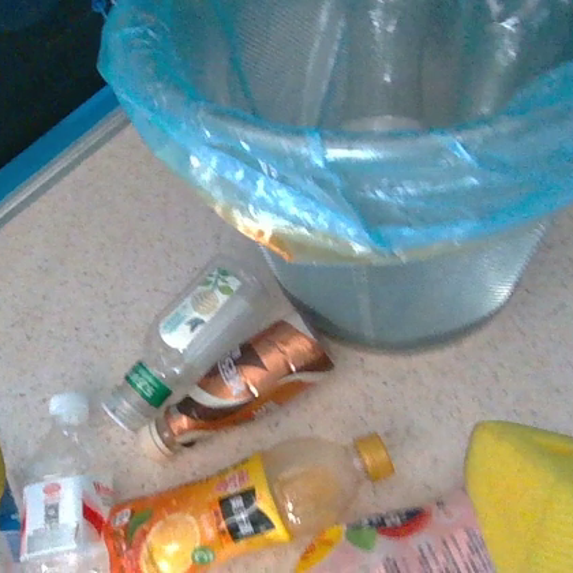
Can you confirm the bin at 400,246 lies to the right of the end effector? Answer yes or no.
yes
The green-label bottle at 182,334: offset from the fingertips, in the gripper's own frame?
3.7 cm left, 17.7 cm down, 28.6 cm forward
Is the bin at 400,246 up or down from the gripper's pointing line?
down
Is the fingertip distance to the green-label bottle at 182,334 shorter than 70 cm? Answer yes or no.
yes
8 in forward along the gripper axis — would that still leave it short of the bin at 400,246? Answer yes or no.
no
